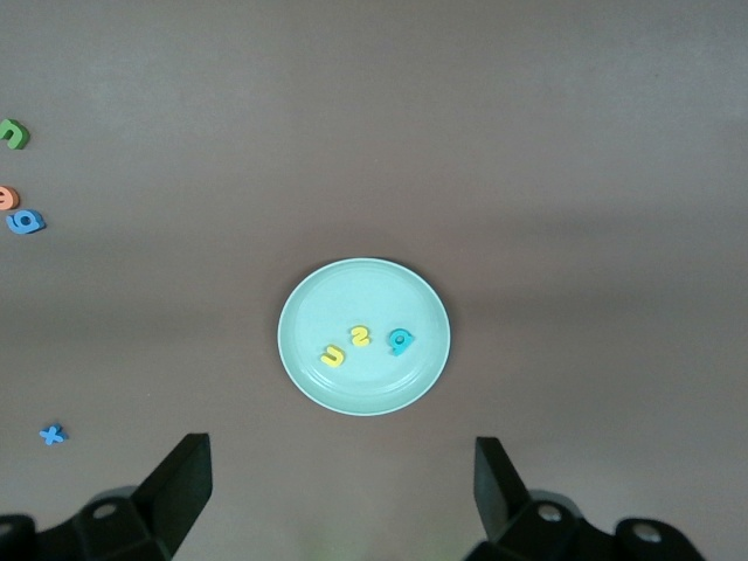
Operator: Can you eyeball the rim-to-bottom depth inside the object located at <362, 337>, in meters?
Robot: 0.019 m.
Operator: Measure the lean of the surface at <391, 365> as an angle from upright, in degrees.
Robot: 85 deg.
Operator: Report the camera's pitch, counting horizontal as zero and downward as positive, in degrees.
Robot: 73 deg.
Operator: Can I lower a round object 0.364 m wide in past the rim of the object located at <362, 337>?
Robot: No.
